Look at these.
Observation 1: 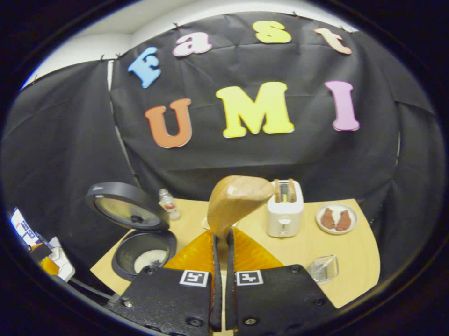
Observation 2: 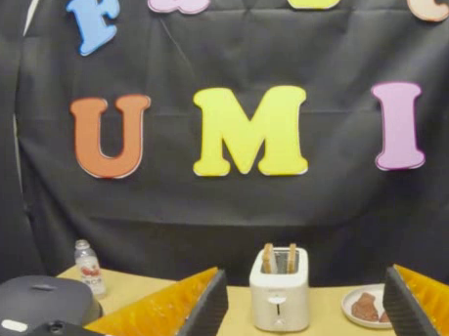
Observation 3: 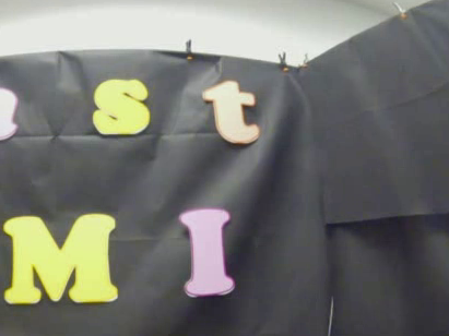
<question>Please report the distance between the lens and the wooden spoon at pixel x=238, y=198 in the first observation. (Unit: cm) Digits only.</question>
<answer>8.6</answer>
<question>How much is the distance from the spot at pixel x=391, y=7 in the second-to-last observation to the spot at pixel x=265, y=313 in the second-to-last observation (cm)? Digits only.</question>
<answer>115.3</answer>
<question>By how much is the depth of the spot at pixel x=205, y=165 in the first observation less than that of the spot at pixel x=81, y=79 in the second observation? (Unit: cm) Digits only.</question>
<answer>15.8</answer>
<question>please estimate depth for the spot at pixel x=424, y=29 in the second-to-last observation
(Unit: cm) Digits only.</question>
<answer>83.9</answer>
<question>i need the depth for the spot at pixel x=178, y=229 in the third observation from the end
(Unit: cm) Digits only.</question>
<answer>64.3</answer>
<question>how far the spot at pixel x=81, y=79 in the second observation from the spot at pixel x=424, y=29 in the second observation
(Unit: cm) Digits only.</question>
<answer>123.2</answer>
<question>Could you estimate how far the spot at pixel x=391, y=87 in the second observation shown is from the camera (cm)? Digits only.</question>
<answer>86.4</answer>
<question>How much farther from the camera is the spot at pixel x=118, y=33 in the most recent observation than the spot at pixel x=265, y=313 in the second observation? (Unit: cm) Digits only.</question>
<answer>87.7</answer>
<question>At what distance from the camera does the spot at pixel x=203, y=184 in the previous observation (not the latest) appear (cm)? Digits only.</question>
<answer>100.6</answer>
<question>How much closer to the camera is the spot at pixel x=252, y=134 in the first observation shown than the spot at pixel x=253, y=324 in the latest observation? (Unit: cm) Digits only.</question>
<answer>31.8</answer>
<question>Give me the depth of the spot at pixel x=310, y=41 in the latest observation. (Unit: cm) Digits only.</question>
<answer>195.0</answer>
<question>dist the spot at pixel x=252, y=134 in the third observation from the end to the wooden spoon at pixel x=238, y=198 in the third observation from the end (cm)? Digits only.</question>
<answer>70.4</answer>
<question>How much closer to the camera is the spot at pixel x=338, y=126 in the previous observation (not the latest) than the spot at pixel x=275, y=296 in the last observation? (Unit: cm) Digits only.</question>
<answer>20.0</answer>
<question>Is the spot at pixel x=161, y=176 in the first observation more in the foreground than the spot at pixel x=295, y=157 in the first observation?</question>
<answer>no</answer>
